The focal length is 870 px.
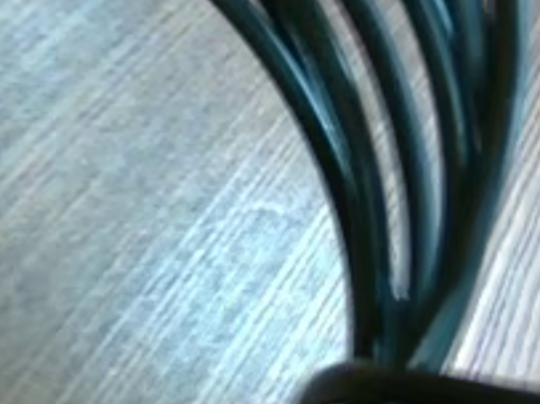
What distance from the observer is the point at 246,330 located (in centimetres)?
19.2

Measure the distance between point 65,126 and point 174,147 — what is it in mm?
29

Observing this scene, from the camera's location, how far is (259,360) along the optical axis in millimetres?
194

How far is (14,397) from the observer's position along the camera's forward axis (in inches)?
5.70

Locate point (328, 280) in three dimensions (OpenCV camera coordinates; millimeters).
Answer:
(13, 19, 217)

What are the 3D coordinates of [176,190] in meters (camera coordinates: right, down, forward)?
(-0.020, -0.002, 0.181)

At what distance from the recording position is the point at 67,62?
162 mm

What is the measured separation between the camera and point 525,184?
11.83 inches

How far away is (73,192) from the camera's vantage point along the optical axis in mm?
160

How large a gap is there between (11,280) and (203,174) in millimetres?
55

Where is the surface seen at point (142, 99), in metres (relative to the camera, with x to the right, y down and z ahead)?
(-0.026, -0.021, 0.177)

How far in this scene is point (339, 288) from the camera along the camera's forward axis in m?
0.22

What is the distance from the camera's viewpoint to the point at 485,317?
27.1cm

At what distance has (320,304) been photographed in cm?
21.3

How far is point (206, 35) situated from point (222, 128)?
21mm
